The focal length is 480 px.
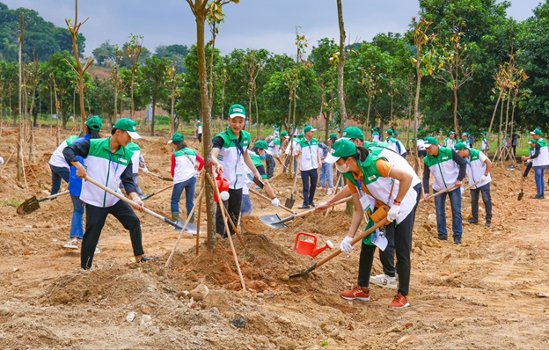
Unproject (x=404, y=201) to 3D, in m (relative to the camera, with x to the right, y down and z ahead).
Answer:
(1.23, 0.26, 4.61)

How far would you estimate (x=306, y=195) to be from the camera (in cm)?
1205

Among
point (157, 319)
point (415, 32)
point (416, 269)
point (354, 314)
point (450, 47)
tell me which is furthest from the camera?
point (450, 47)

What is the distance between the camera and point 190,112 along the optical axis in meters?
27.7

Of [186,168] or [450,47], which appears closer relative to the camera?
[186,168]

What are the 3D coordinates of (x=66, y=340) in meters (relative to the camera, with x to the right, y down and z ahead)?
(-1.39, 1.11, 3.24)

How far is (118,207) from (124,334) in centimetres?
203

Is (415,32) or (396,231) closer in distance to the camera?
(396,231)

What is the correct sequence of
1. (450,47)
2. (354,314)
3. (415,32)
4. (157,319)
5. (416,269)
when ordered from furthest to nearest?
(450,47) → (415,32) → (416,269) → (354,314) → (157,319)

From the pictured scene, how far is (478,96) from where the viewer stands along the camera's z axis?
2267 centimetres

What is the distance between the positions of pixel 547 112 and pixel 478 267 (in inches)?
606

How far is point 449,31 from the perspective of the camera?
21.9 meters

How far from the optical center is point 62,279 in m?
4.48

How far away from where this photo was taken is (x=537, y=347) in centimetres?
331

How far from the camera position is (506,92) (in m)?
19.5

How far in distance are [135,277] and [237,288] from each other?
38.5 inches

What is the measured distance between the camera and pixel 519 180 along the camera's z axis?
1794cm

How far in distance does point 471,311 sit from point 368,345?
1305mm

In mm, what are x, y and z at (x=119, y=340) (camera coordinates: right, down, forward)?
(-1051, 1122, 3279)

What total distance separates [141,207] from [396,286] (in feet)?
9.80

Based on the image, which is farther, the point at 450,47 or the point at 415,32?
the point at 450,47

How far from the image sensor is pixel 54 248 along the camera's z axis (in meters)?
7.43

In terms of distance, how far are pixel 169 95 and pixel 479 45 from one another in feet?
55.0
